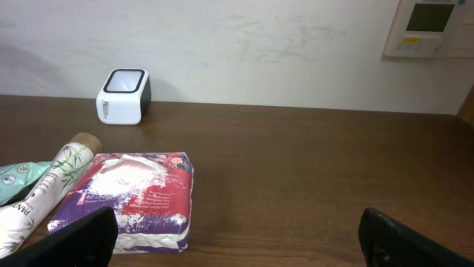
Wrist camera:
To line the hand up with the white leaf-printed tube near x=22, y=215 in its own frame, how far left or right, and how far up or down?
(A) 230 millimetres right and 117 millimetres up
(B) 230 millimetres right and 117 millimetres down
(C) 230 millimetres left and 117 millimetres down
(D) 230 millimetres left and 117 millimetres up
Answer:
(C) 230 millimetres left and 117 millimetres down
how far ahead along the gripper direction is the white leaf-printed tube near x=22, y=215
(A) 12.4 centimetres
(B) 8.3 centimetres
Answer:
(A) 12.4 centimetres
